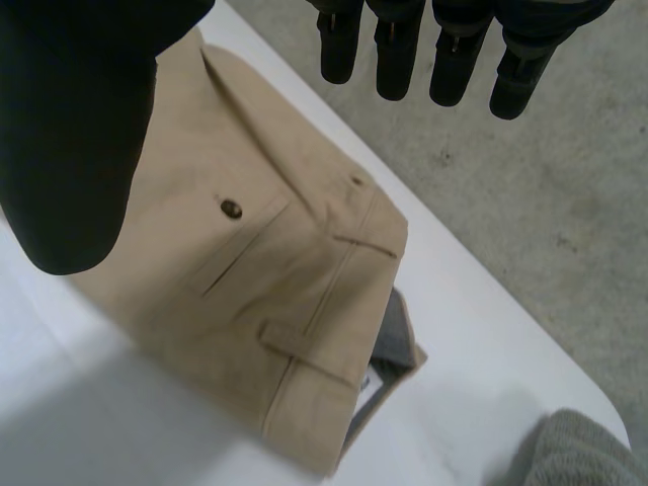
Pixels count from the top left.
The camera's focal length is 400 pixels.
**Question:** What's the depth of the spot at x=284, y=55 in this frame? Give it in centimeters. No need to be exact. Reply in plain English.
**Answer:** Approximately 69 cm.

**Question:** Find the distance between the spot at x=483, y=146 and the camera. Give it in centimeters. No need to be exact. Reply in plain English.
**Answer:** It's about 58 cm away.

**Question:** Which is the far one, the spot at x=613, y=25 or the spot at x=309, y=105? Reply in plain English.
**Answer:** The spot at x=309, y=105 lies farther out.

